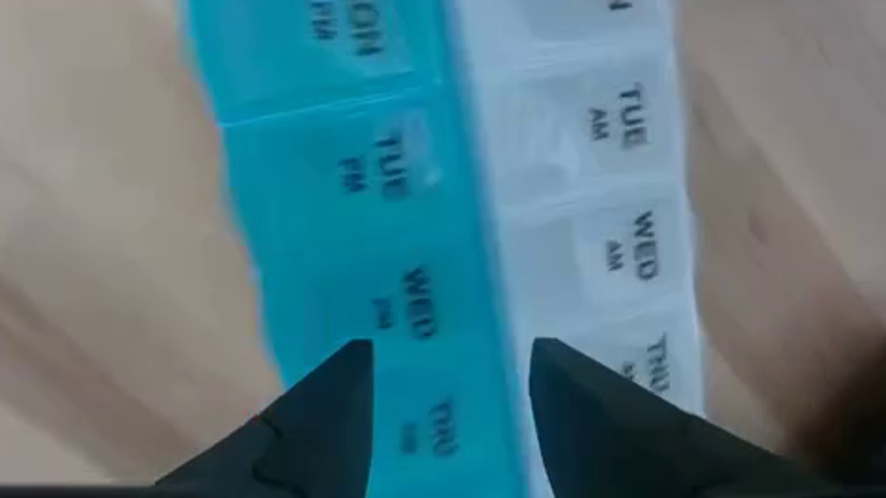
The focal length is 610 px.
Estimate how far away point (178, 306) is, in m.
0.136
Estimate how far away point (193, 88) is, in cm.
12.8
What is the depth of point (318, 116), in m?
0.103
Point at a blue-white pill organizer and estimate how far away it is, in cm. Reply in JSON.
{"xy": [457, 234], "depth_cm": 11.1}
